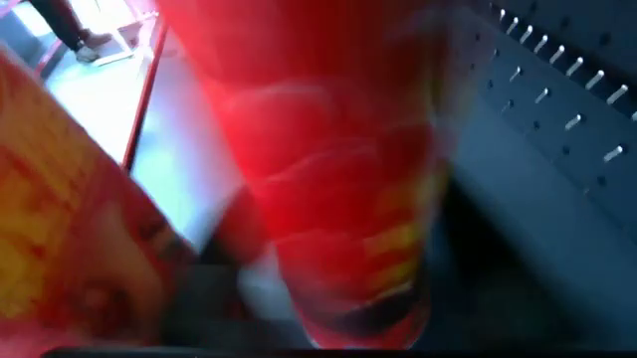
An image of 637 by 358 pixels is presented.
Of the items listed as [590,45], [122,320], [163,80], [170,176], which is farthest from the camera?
[163,80]

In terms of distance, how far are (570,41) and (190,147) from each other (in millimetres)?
260

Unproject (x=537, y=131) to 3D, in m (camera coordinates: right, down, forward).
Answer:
(0.134, -0.029, 0.193)

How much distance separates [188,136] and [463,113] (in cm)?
21.9

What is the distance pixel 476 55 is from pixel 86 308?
0.856 feet

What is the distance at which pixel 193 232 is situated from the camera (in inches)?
8.50

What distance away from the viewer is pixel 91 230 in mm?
96

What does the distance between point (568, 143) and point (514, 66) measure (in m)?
0.060

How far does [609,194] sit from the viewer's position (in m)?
0.160

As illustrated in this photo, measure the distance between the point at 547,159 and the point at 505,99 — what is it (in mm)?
48

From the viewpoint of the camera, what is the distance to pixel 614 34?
149mm

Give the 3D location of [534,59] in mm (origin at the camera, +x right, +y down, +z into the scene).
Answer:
(130, -71, 189)

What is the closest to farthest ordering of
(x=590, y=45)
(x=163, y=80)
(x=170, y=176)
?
(x=590, y=45)
(x=170, y=176)
(x=163, y=80)

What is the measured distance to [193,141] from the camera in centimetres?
27.2

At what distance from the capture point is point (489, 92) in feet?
0.742

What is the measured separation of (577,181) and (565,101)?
0.143ft

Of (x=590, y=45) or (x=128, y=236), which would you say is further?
(x=590, y=45)

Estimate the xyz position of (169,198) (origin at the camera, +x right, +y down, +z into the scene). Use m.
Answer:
(-0.105, 0.014, 0.236)

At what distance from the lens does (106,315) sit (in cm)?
9.7

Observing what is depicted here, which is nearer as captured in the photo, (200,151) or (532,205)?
(532,205)

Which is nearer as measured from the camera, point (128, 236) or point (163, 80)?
point (128, 236)

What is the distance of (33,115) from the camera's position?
82 mm

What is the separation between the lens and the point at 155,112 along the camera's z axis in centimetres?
30.7
